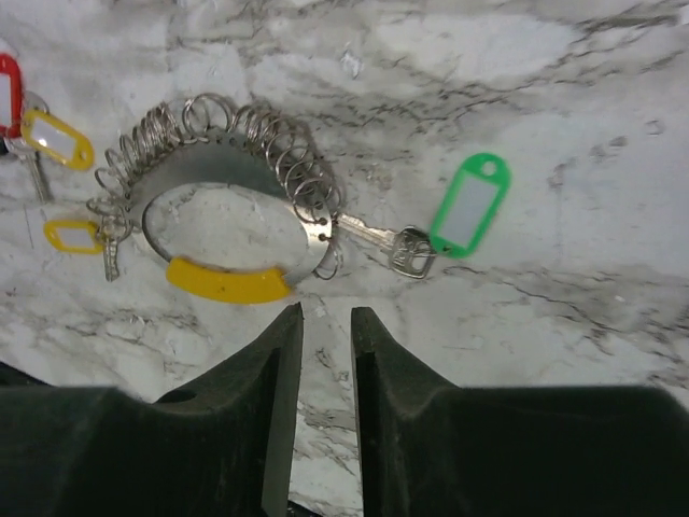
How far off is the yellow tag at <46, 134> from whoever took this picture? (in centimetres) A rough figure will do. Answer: About 25 centimetres.
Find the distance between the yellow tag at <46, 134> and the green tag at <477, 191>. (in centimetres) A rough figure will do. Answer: About 25 centimetres.
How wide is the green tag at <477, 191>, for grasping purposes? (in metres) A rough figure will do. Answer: About 0.02 metres.
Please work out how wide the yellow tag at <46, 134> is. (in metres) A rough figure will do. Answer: About 0.02 metres.
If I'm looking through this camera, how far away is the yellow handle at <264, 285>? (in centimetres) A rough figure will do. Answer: About 23 centimetres.
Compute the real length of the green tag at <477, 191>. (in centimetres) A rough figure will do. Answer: About 5 centimetres.
